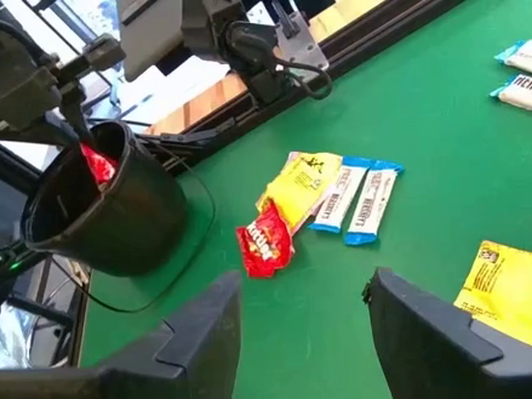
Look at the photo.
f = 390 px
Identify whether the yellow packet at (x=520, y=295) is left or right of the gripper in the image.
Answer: I'd say right.
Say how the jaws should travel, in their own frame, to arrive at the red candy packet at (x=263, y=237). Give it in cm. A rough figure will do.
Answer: Go 2 cm left, 11 cm down and 29 cm forward.
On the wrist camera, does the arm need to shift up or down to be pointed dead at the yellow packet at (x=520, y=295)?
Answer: Down in the wrist-cam view.
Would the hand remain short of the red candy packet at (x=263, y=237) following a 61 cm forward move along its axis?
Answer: no
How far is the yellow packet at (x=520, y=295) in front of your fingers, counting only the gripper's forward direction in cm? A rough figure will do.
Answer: About 14 cm.
